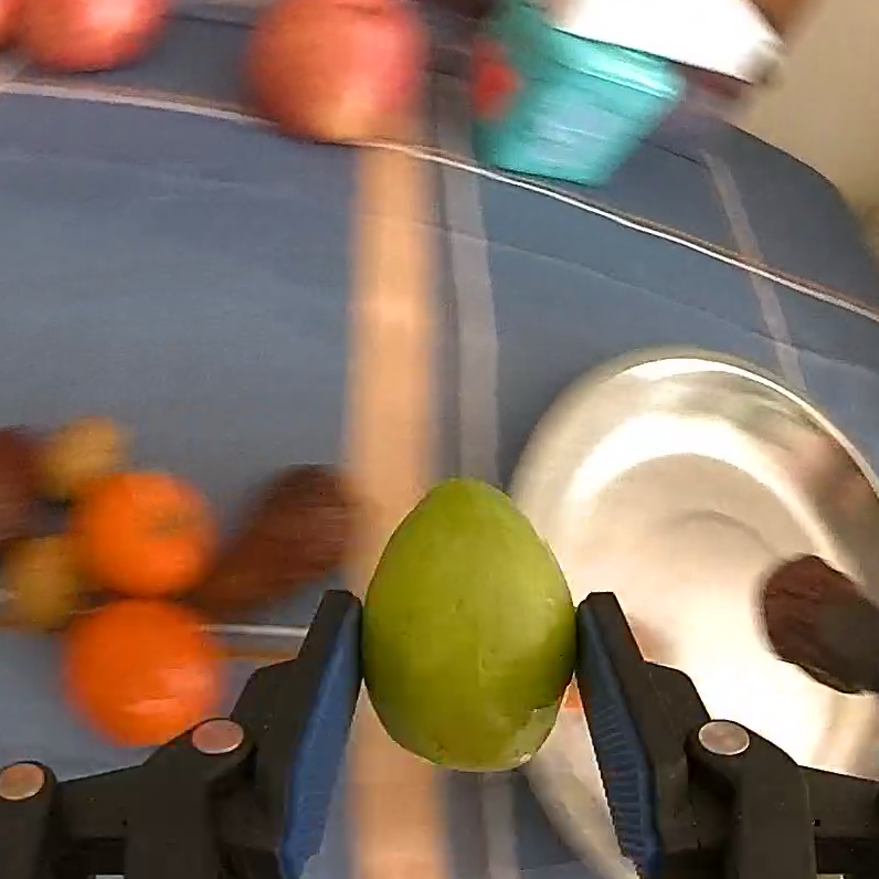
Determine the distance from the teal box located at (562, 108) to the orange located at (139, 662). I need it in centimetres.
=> 27.7 centimetres.
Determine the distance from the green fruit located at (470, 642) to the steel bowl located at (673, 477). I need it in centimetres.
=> 19.0 centimetres.
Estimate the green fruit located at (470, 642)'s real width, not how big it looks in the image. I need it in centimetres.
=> 3.6 centimetres.
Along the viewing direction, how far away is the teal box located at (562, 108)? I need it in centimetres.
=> 28.5 centimetres.
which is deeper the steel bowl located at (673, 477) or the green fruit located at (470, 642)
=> The steel bowl.
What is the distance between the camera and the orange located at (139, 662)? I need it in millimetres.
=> 142 millimetres.
